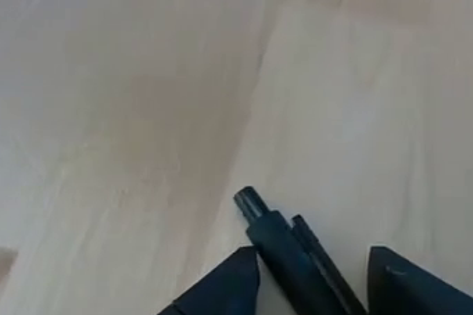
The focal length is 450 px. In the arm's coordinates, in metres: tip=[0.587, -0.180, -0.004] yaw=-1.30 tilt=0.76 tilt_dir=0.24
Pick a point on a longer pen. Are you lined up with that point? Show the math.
Longer pen: pixel (264, 232)
Where the gripper would land if lowered straight down: (310, 274)
Offset right in the picture: about -0.011 m
Offset up in the picture: about 0.007 m
Picture right, in the arm's axes = (cos(yaw), sin(yaw)) = (cos(-1.30), sin(-1.30)) = (0.267, -0.964)
Picture up, in the arm's axes = (-sin(yaw), cos(yaw)) = (0.964, 0.267)
Move = offset right * picture right + offset up * picture up = -0.011 * (0.267, -0.964) + 0.007 * (0.964, 0.267) = (0.004, 0.012) m
Target = tip + move = (0.587, -0.180) + (0.004, 0.012) = (0.591, -0.168) m
Length of the move = sqrt(0.004^2 + 0.012^2) = 0.013 m
Lined up (within 0.02 m)? 0.013 < 0.02, so yes
